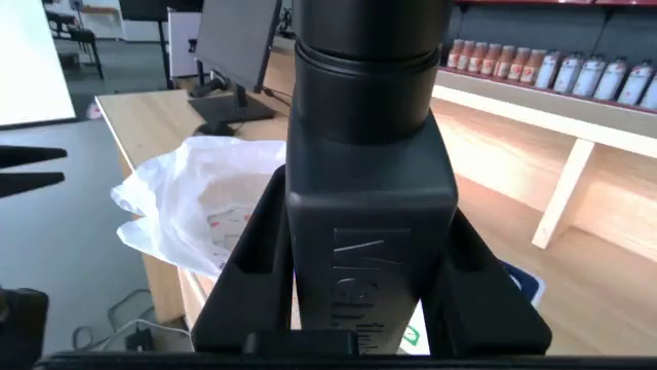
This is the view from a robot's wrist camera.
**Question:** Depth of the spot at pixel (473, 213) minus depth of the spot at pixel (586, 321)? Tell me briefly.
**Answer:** Around 6.8 in, I think.

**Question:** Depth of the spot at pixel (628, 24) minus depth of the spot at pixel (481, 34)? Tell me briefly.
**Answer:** Around -19.0 in, I think.

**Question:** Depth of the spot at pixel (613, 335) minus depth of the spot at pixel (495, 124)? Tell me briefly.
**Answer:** Around -7.1 in, I think.

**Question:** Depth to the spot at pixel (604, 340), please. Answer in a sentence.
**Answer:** I'd estimate 12.9 in.

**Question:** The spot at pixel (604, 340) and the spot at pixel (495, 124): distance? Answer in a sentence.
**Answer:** That's roughly 12.1 in.

